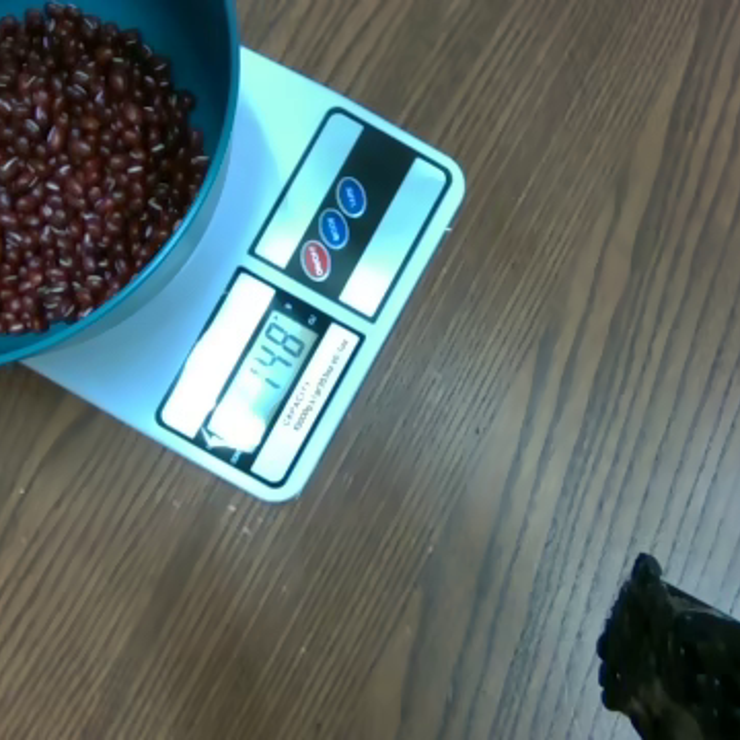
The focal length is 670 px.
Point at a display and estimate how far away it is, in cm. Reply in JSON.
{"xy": [282, 348], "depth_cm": 25.4}
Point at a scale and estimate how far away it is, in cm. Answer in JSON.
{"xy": [227, 368], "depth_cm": 25.4}
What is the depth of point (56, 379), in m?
0.259
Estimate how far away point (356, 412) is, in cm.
26.6
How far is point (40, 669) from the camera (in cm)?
26.1
